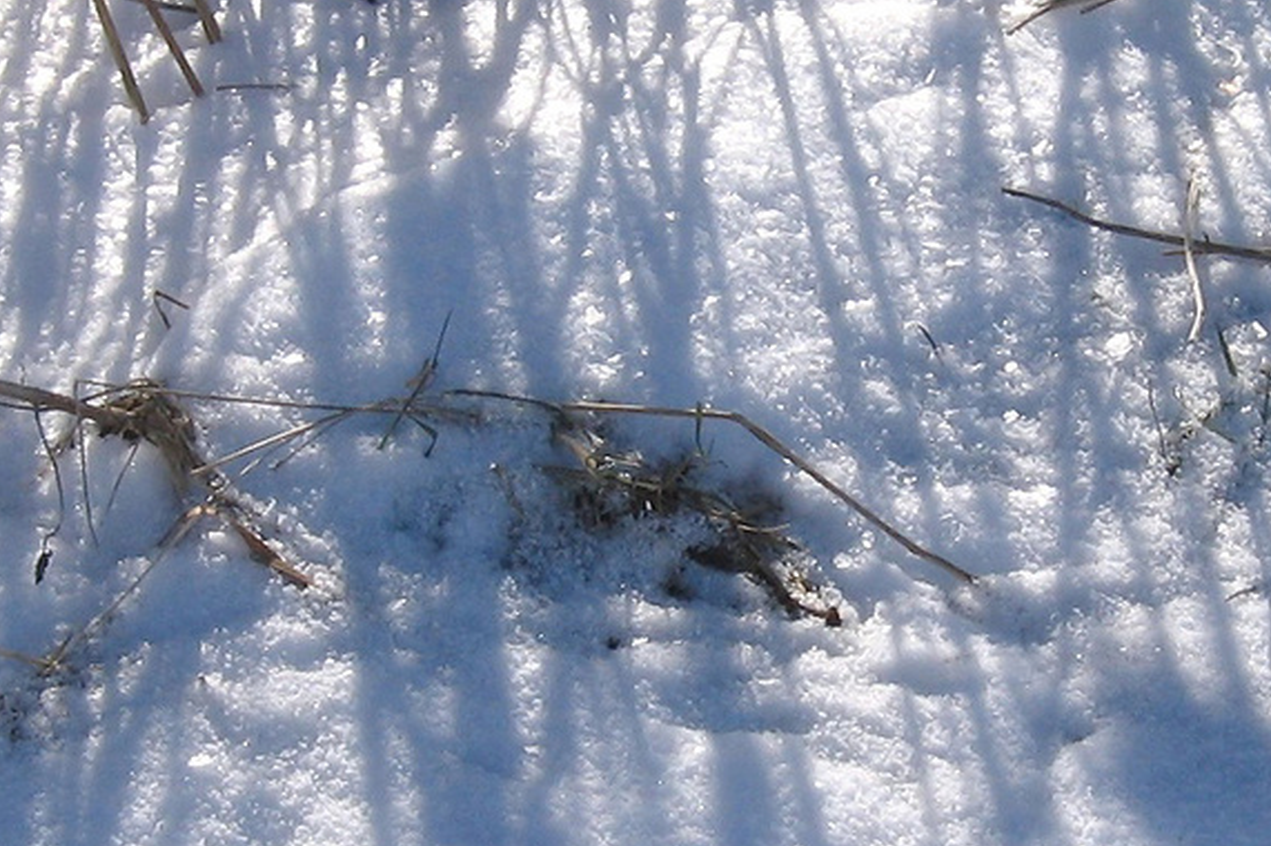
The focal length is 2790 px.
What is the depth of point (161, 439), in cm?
144.2
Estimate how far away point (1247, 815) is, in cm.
132.7
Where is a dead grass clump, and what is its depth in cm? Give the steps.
Location: (684, 517)
Edge pixels: (550, 430), (844, 606)
Size in the image = sqrt((844 - 550)**2 + (606 - 430)**2) = 343 px
Real size ~ 17.6 cm
Distance from the camera = focal length * real size / size in the image = 2790 * 17.6 / 343 = 143.2 cm
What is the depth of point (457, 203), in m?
1.538
